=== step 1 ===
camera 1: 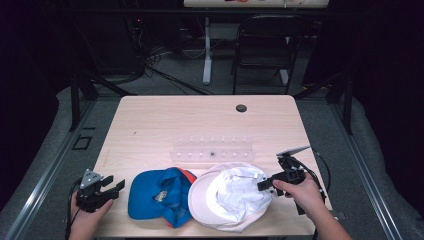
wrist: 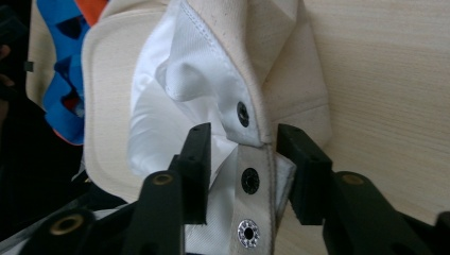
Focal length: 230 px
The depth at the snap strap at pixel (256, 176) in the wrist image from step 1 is 77 mm.
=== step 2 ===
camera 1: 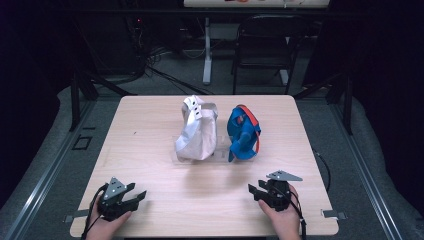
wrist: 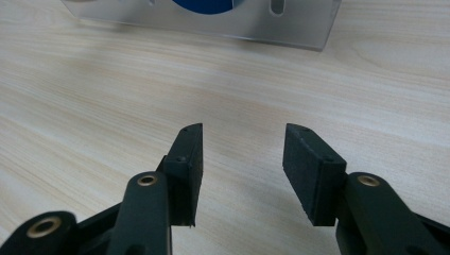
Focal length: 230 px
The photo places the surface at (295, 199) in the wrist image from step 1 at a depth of 78 mm.
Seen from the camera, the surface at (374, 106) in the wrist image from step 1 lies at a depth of 136 mm.
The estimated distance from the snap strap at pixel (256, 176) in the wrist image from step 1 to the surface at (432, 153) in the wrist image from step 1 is 110 mm.
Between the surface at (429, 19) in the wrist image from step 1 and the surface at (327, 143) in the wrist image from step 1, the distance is 84 mm.
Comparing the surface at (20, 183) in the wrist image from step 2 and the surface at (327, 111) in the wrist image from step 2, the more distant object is the surface at (20, 183) in the wrist image from step 2.
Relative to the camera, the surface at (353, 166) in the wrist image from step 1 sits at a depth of 143 mm.
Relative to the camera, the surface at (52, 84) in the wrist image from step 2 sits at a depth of 229 mm.
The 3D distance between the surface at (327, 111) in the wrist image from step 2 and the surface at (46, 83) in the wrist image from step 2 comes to 263 mm.
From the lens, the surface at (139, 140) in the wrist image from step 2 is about 169 mm away.
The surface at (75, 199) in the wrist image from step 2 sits 156 mm from the camera.
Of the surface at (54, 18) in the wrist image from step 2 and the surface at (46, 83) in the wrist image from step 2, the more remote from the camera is the surface at (54, 18) in the wrist image from step 2.
